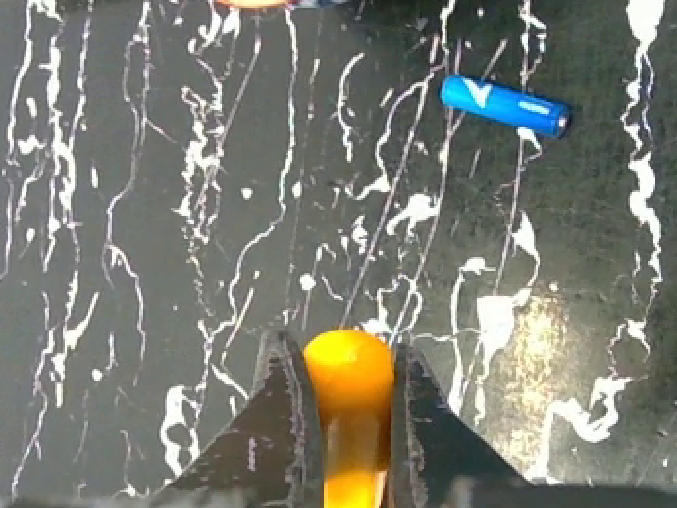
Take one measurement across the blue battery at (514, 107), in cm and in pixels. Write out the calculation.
Real span: about 4.5 cm
Edge pixels: (441, 87), (570, 124)
Apparent span = sqrt((570 - 441)^2 + (124 - 87)^2) = 134 px
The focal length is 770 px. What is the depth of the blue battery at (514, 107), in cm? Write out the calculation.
Depth = focal length * real span / apparent span = 770 * 4.5 / 134 = 25.9 cm
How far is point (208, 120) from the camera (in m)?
0.330
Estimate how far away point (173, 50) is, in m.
0.344
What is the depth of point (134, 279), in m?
0.354
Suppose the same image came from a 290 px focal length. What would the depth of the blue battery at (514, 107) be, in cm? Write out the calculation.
Depth = focal length * real span / apparent span = 290 * 4.5 / 134 = 9.7 cm
